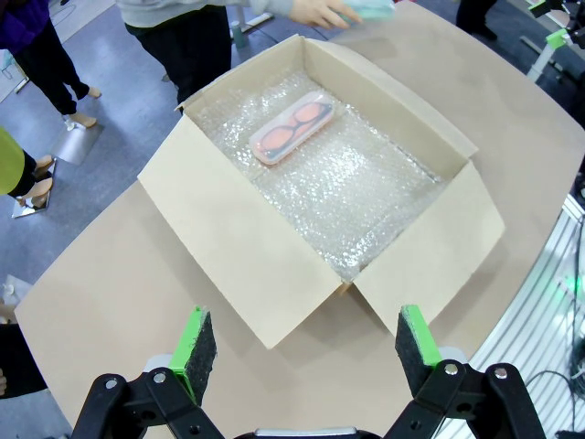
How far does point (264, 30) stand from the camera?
1969mm

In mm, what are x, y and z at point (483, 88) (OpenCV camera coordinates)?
(415, -297, 597)

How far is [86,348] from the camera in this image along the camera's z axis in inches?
17.78

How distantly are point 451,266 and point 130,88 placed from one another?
2137 mm

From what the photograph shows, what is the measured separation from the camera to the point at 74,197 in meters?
1.589

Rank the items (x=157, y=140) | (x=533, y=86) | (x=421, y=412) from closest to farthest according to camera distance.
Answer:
(x=421, y=412) → (x=533, y=86) → (x=157, y=140)

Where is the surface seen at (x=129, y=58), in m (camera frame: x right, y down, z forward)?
(-1.165, -1.183, 1.965)

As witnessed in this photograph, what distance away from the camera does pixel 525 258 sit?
0.466 meters

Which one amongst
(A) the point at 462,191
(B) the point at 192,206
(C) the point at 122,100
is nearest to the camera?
(A) the point at 462,191

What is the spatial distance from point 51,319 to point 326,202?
1.736 feet

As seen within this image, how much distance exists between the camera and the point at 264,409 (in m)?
0.417

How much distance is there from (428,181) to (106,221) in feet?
1.831

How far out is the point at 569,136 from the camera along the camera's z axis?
55.0cm

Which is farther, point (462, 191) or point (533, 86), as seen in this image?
point (533, 86)

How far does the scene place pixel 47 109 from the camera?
6.142 feet

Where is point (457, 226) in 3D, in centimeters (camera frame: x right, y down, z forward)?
(21.8, 0.2, 40.3)

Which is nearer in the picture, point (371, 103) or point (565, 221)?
point (371, 103)

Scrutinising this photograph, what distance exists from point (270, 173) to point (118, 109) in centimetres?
176.2

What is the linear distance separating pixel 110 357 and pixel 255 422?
252 mm

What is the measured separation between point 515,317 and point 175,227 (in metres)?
0.671

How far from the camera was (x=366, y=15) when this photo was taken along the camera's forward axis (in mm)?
627

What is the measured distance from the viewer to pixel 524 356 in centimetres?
53.5

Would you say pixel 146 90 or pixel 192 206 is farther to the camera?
pixel 146 90
